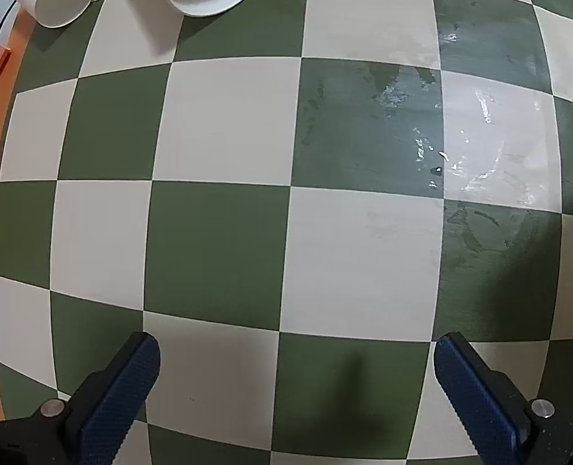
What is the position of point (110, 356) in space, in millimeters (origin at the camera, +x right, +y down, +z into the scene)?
(-112, 79, 191)

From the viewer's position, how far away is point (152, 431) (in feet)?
0.607

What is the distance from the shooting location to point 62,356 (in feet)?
0.642

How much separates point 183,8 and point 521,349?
282 mm

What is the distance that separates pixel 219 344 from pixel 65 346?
118 mm

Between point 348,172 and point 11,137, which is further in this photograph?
point 11,137

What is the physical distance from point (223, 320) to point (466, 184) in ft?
0.493

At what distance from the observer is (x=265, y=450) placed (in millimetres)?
176

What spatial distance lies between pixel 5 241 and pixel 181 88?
0.598 ft

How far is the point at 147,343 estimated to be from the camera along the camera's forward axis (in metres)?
0.100

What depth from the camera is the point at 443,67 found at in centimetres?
17.1

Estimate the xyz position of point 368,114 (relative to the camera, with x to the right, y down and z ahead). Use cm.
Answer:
(4.4, -6.3, 17.6)

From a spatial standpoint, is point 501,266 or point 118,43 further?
point 118,43

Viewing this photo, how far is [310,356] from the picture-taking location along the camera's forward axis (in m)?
0.175

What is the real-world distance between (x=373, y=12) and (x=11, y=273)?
313 mm

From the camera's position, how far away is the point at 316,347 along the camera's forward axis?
17.5 centimetres

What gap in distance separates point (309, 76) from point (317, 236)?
0.090m

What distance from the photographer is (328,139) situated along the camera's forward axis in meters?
0.178

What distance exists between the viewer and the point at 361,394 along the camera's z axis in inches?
6.72

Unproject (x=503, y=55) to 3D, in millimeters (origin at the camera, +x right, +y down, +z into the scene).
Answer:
(135, -111, 166)
